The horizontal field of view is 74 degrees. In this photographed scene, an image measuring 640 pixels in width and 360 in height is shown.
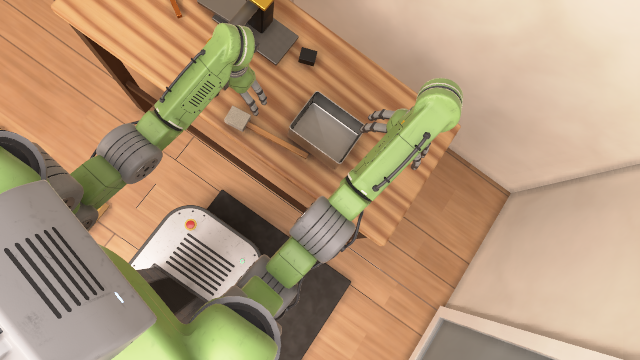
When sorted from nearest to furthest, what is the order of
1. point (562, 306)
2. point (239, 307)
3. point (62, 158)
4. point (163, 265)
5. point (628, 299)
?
point (239, 307), point (628, 299), point (562, 306), point (163, 265), point (62, 158)

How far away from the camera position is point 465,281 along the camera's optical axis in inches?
80.54

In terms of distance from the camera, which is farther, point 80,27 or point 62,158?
point 62,158

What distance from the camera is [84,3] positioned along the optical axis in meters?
1.24

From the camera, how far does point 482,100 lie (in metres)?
1.71

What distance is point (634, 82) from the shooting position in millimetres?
1215

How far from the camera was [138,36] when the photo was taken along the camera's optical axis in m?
1.25

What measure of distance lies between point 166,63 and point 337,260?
1.19 m

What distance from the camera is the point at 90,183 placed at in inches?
31.87

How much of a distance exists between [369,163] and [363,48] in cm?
127.0

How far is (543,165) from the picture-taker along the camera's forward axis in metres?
1.83

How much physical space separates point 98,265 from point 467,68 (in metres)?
1.50

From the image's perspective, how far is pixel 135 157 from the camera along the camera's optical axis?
2.726 feet

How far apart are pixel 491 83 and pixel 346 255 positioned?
993 mm

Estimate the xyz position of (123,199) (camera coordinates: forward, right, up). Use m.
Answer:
(1.931, -0.891, -0.088)

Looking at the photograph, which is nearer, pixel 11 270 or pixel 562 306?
pixel 11 270

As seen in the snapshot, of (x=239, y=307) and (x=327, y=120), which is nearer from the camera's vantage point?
(x=239, y=307)

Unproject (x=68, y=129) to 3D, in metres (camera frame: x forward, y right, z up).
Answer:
(1.946, -1.149, 0.231)

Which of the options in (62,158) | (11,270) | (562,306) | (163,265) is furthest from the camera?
(62,158)

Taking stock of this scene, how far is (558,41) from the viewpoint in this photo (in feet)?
4.11

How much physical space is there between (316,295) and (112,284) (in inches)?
64.42

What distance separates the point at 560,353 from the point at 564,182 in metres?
0.86

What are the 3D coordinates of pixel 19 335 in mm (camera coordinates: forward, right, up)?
(336, -237, -122)
